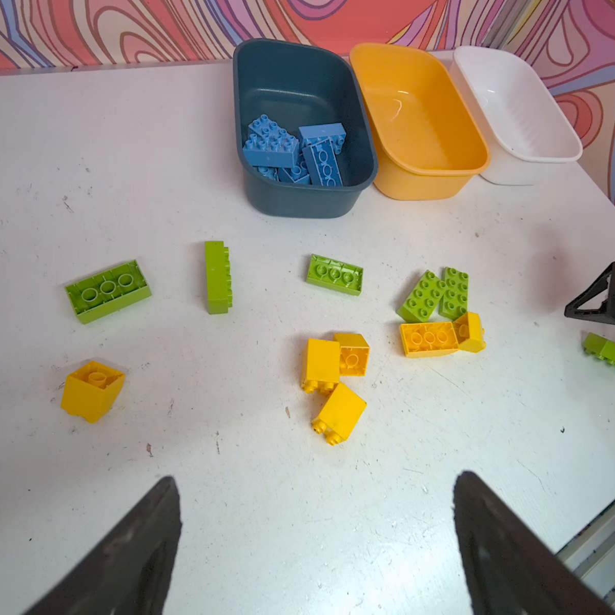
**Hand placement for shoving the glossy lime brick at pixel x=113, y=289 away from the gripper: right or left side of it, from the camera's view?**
right

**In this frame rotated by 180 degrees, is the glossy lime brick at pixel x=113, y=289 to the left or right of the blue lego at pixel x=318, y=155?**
right

